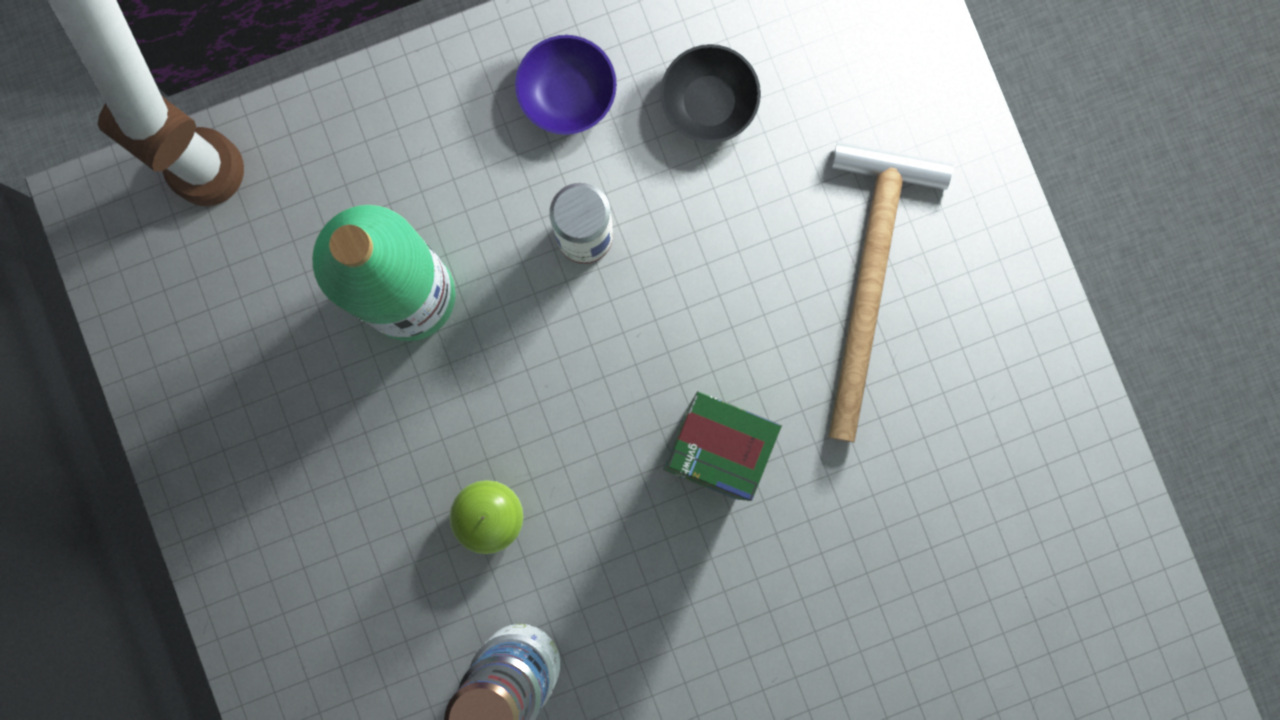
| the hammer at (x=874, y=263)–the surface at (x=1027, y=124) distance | 1.0 m |
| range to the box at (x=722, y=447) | 1.3 m |
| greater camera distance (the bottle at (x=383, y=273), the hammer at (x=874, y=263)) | the hammer |
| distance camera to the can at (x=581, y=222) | 1.4 m |
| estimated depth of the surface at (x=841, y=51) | 1.5 m |
